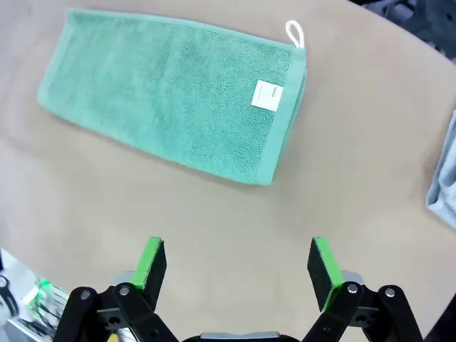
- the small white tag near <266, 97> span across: 3.2 centimetres
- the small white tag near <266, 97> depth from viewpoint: 29.7 centimetres
